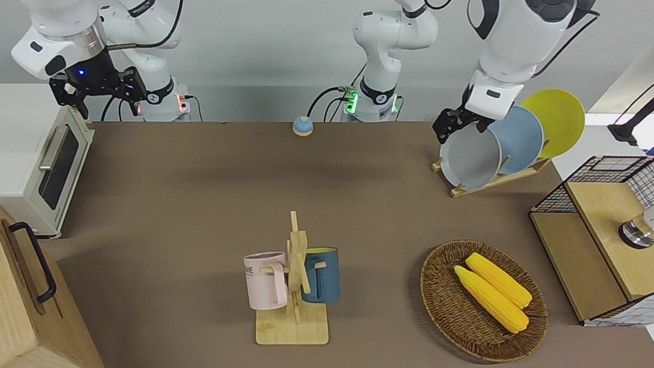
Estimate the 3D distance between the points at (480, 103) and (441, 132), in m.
0.136
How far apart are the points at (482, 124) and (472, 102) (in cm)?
20.8
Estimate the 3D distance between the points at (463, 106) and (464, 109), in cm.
0.7
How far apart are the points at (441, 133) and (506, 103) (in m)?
0.154
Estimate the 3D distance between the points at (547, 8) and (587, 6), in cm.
13.8
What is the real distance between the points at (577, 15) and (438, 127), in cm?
27.6
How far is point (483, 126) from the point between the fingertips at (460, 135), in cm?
4.8
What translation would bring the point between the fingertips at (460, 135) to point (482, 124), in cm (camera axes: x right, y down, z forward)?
4.0, -2.0, -2.0
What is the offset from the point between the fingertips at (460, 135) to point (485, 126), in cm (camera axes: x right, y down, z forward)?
4.4, -1.4, -2.2
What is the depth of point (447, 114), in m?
0.761
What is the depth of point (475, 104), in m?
0.659
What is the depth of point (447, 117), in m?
0.762
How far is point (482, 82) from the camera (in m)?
0.662
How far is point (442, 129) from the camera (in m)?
0.781
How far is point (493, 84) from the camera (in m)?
0.656
